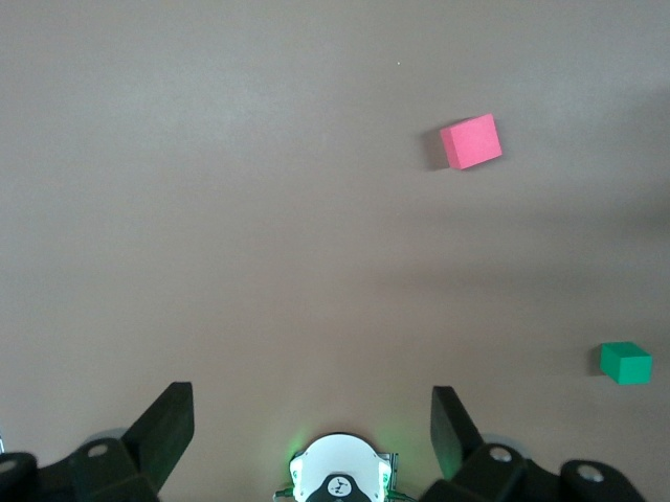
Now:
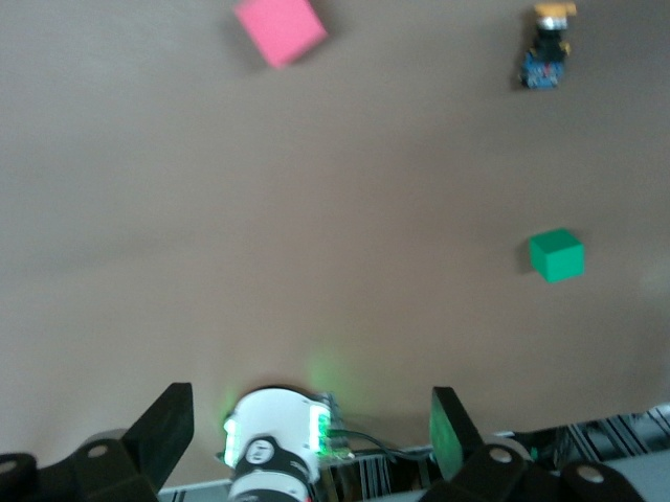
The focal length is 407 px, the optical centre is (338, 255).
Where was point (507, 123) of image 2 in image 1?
[600, 247]
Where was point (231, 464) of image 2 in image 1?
[299, 497]
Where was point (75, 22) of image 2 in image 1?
[325, 110]
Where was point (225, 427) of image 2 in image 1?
[291, 466]
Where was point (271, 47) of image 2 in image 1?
[464, 155]
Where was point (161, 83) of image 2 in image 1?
[364, 160]
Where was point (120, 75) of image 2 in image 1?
[338, 148]
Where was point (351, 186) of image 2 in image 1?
[473, 267]
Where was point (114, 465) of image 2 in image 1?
on the gripper
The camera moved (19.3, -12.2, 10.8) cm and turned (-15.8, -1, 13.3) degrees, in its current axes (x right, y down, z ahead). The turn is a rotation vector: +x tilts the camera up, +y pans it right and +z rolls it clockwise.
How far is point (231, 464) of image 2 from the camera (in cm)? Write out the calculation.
Match in image 1: (299, 497)
Lens distortion: small
Corrected for the turn = (299, 497) rotated by (15.8, 1, -13.3) degrees = (348, 366)
Parallax in x = 348 - 231 = 117 px
Pixels from centre = 348 - 338 = 10 px
Depth = (focal length · move right - pixels from centre · move ahead) / parallax = (407 · 19.3 - 10 · 10.8) / 117 = (7855.1 - 108) / 117 = 7747.1 / 117 = 66.2 cm
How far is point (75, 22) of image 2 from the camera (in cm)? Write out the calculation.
Match in image 1: (325, 110)
Lens distortion: small
Corrected for the turn = (325, 110) rotated by (15.8, 1, -13.3) degrees = (278, -25)
Parallax in x = 278 - 75 = 203 px
Pixels from centre = 278 - 338 = -60 px
Depth = (focal length · move right - pixels from centre · move ahead) / parallax = (407 · 19.3 - (-60) · 10.8) / 203 = (7855.1 - (-648)) / 203 = 8503.1 / 203 = 41.9 cm
